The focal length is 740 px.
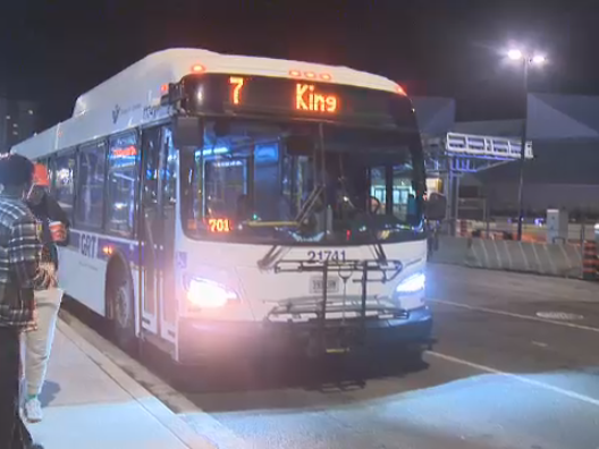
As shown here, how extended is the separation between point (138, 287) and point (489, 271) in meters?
15.5

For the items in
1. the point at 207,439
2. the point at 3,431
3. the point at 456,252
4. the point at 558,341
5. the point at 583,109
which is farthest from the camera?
the point at 583,109

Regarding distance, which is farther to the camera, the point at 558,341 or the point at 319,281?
the point at 558,341

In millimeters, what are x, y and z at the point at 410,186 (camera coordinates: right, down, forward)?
(1174, -404, 7888)

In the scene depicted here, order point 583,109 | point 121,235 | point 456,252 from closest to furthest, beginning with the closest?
point 121,235
point 456,252
point 583,109

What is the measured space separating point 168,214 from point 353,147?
6.55ft

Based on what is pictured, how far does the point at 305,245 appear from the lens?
7007 millimetres

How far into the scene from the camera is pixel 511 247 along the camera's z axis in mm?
21974

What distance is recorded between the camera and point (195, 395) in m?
7.14

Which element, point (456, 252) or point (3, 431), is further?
point (456, 252)

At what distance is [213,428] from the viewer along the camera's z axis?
19.8 ft

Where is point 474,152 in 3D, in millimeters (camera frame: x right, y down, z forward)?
(6543, -2695, 27855)

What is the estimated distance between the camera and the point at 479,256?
23006mm

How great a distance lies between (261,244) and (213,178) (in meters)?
0.80

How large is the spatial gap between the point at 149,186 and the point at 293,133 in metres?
1.67

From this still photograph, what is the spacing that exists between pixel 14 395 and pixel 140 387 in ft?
8.22

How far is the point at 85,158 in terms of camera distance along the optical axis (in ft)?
33.8

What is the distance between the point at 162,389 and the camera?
7.28m

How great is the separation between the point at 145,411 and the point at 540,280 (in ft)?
50.8

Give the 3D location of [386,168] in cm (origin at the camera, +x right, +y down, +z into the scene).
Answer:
(91, -59, 775)

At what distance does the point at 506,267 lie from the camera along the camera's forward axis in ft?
72.1

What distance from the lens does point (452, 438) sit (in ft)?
19.7
